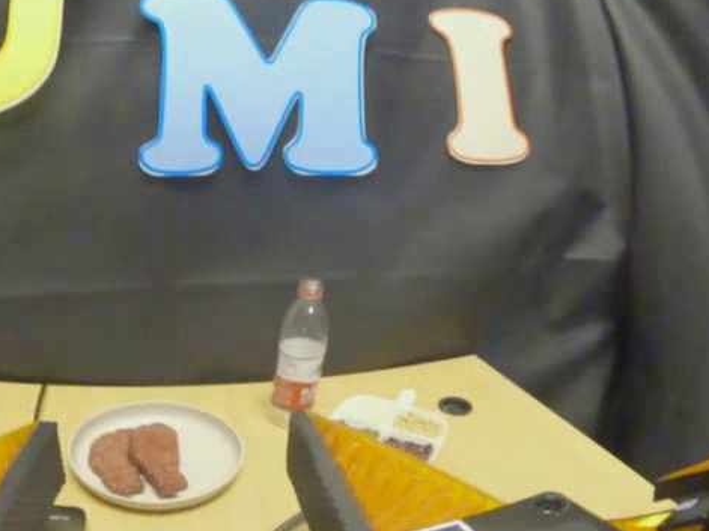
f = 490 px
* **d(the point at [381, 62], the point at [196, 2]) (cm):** 30.5
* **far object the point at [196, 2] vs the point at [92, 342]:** point at [92, 342]
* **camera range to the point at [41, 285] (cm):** 58.1
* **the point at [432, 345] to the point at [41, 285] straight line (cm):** 69.0
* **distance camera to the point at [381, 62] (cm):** 70.5
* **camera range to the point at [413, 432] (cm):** 62.9
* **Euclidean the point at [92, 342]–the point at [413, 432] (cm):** 49.8
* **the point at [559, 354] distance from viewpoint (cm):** 103.4
